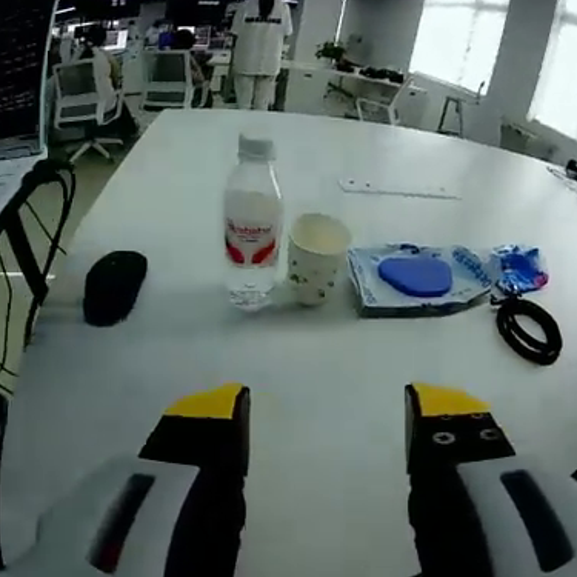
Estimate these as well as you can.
Of the small blue tissue pack at (405, 279) and the bottle at (251, 202), the camera is closer to the bottle.
Measured along its longest side, the paper cup at (320, 239) is about 9.7 cm.
To grasp the bottle at (251, 202), the gripper must open about 4.7 cm.
The width of the paper cup at (320, 239) is 5.2 cm.
The vector from the small blue tissue pack at (405, 279) to the paper cup at (320, 239) has a length of 13.1 cm.
